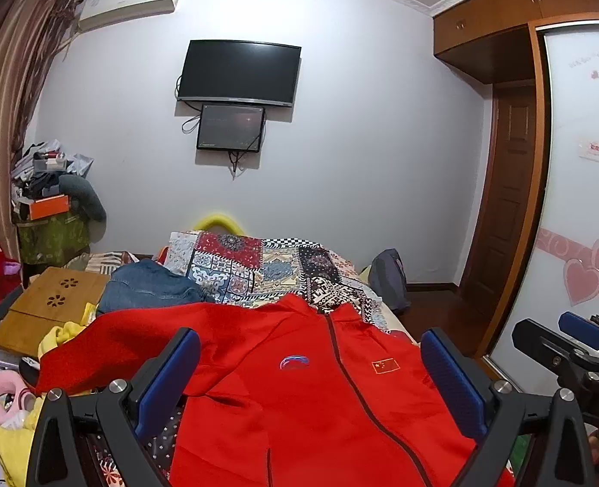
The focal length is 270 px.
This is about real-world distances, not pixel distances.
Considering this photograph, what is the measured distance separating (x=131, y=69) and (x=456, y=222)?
2.828 metres

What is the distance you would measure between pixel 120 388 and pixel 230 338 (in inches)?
17.78

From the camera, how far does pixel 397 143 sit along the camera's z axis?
1.727 m

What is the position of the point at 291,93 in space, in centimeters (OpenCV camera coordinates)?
(-5.9, -92.5, 144.1)

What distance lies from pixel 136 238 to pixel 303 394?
168.7cm

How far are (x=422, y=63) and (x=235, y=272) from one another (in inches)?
79.79

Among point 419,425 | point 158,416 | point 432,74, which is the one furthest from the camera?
point 432,74

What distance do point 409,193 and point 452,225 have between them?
56.1 centimetres

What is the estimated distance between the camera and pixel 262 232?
176.1cm

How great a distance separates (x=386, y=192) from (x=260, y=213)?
909 mm

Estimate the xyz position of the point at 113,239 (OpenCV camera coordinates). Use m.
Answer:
(-1.332, -0.041, 1.557)

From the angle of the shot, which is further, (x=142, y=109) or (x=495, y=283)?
(x=495, y=283)

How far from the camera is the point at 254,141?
1.495 meters

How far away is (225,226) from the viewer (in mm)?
1676

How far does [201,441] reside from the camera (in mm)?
259

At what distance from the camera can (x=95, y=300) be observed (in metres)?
0.673

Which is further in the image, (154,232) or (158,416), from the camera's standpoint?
(154,232)

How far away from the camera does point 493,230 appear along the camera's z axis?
5.751ft

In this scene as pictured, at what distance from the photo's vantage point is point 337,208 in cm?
180.0

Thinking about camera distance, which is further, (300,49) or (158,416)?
(300,49)

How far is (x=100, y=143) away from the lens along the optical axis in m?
1.336

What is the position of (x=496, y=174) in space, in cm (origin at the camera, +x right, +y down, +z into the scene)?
(164.1, -60.2, 171.6)

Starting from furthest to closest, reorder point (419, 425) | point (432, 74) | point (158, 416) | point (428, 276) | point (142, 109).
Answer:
point (428, 276) > point (432, 74) > point (142, 109) > point (419, 425) > point (158, 416)
